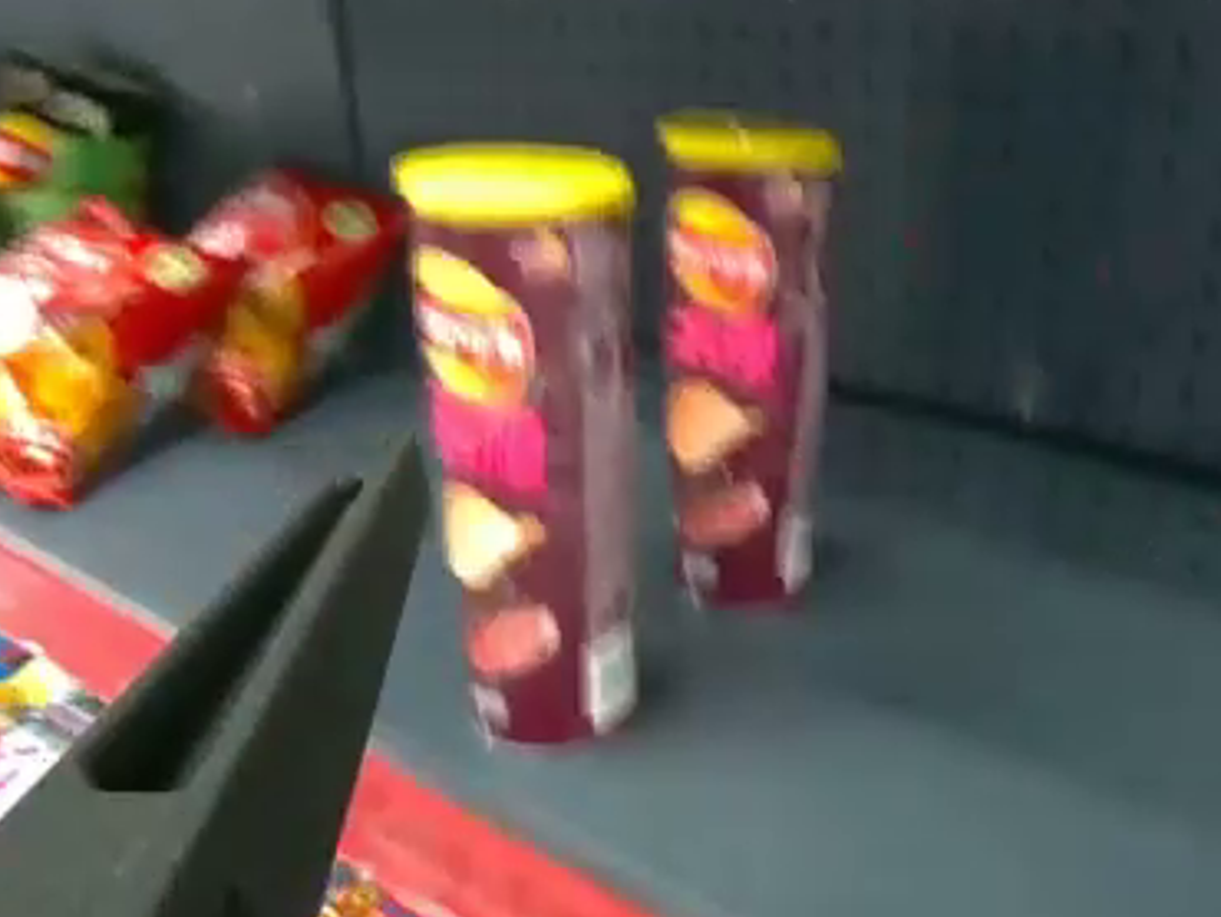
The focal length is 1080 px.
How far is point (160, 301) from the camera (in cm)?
62.9
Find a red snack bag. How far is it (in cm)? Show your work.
Position in the image: (315, 232)
Opposite edges: (199, 392), (331, 187)
Apparent size = sqrt((331 - 199)^2 + (392 - 187)^2) = 244 px
Real size ≈ 16.0 cm
Distance = focal length * real size / apparent size = 1080 * 16.0 / 244 = 70.8 cm
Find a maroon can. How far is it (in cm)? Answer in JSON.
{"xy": [754, 169], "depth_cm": 40.2}
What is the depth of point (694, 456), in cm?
47.1
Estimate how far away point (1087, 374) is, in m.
0.525
